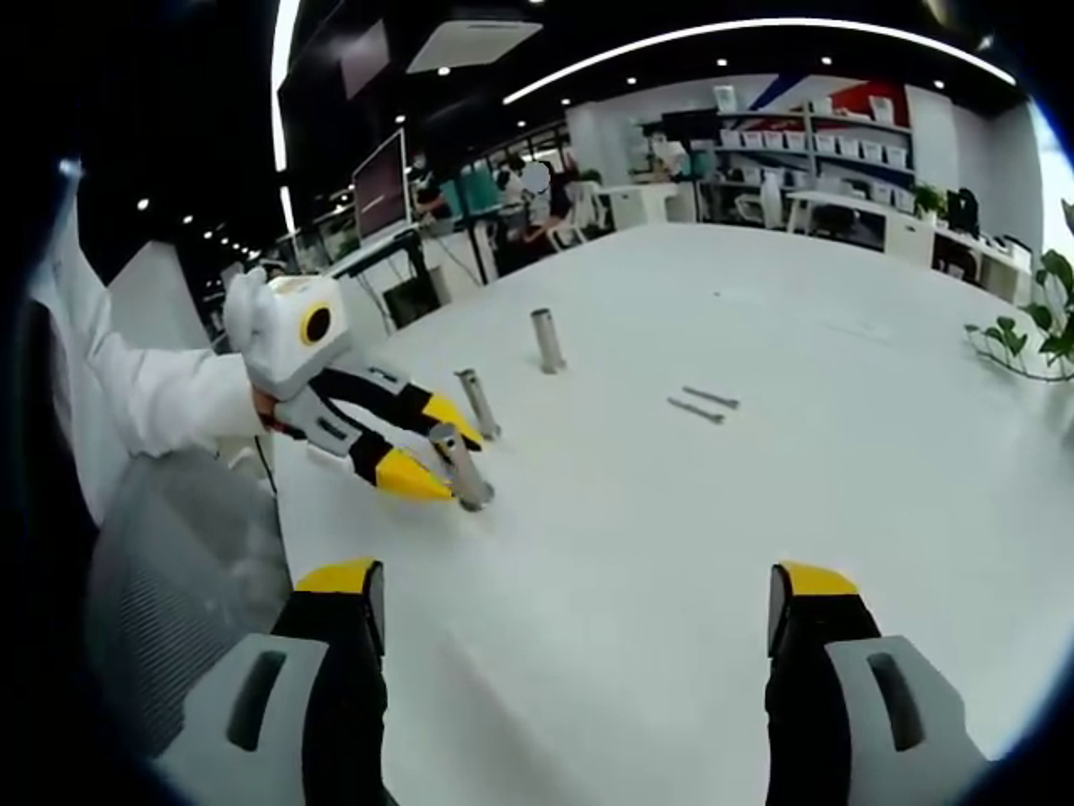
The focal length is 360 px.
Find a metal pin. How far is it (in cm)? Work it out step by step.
Position in the image: (554, 361)
Opposite edges: (541, 308), (555, 373)
Size in pixels = √((555 - 541)² + (373 - 308)²) = 66 px
Actual size ≈ 6.8 cm
Depth = focal length · actual size / size in pixels = 360 · 6.8 / 66 = 37.1 cm
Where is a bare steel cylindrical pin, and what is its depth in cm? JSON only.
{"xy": [472, 487], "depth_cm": 22.9}
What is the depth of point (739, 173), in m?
3.861
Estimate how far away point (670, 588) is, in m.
0.164
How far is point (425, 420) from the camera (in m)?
0.228
